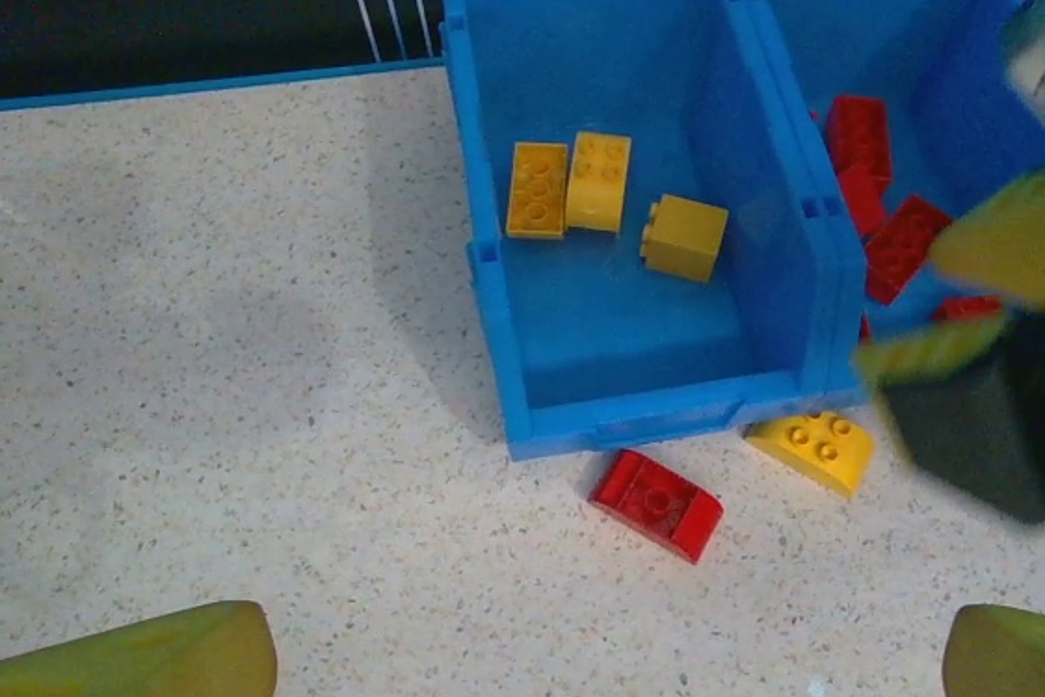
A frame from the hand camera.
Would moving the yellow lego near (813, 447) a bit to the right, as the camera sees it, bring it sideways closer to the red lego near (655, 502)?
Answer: No
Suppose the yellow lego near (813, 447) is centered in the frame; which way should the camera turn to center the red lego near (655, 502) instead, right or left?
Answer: Left
